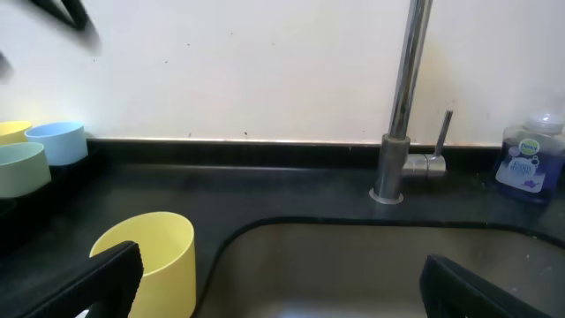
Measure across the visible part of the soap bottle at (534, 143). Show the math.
Actual size: about 12.8 cm
Edge pixels: (520, 199), (543, 113)
Size in pixels = sqrt((543 - 520)^2 + (199 - 113)^2) = 89 px
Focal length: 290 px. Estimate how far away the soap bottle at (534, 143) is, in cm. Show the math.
Distance from the camera = focal length * actual size / size in pixels = 290 * 12.8 / 89 = 41.7 cm
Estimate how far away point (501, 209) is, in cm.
40.6
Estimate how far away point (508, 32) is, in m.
0.43
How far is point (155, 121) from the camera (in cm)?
50.4
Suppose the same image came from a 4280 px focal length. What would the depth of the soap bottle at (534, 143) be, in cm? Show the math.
Distance from the camera = focal length * actual size / size in pixels = 4280 * 12.8 / 89 = 615.6 cm
